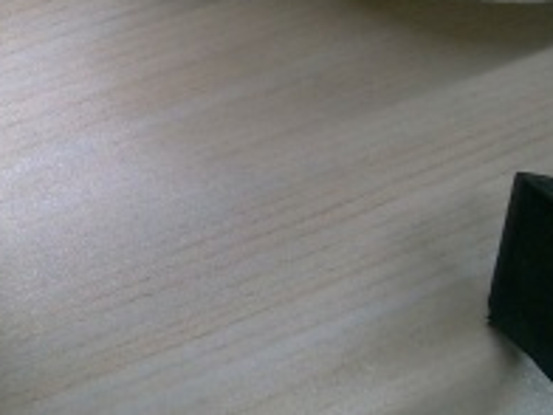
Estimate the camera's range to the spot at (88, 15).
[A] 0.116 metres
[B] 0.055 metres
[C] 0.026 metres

A

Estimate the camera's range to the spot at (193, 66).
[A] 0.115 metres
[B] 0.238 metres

A

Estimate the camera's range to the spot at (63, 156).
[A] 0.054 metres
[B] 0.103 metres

B

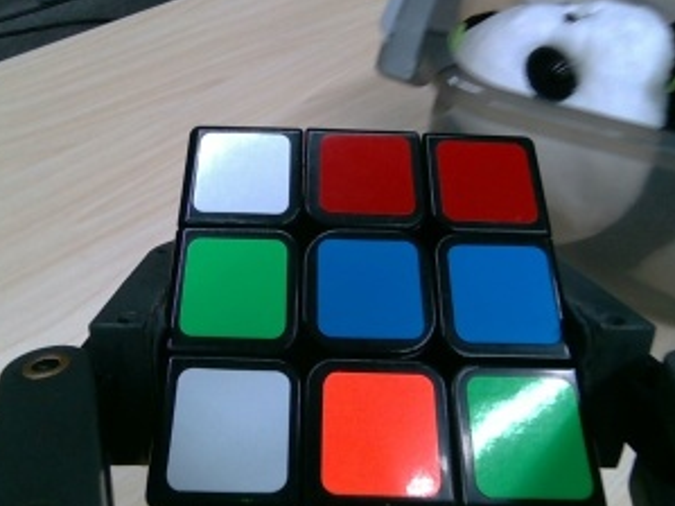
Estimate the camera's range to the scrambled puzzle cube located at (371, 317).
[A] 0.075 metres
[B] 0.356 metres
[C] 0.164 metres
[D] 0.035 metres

A

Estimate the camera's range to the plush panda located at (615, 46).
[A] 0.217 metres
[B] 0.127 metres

A

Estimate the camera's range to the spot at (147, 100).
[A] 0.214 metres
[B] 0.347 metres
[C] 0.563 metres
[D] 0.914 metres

B

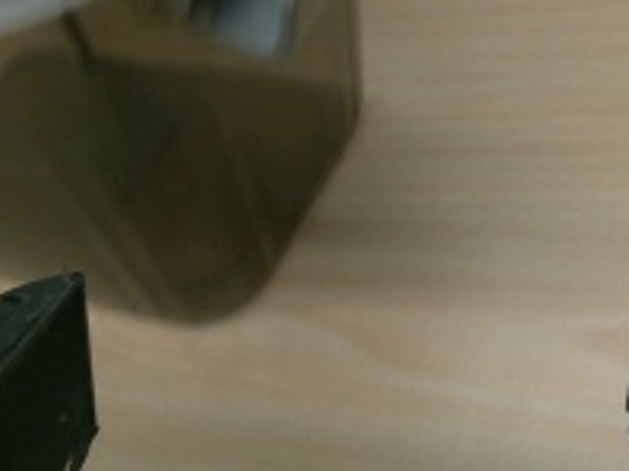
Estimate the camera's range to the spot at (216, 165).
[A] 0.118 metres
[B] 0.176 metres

B

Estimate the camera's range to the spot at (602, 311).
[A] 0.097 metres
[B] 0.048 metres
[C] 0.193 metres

C

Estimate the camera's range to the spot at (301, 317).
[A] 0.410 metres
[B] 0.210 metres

B

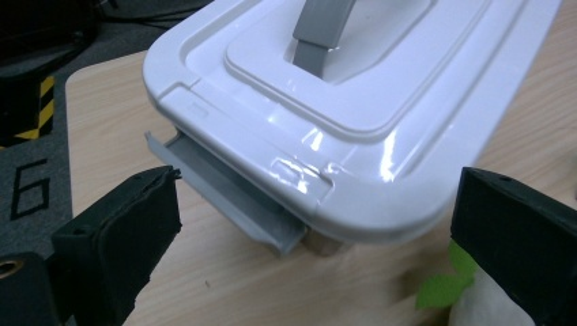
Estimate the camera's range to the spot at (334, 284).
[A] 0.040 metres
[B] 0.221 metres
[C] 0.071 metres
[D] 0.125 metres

B

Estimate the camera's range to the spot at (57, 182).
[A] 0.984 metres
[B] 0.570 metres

A

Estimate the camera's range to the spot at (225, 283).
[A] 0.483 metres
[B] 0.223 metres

B

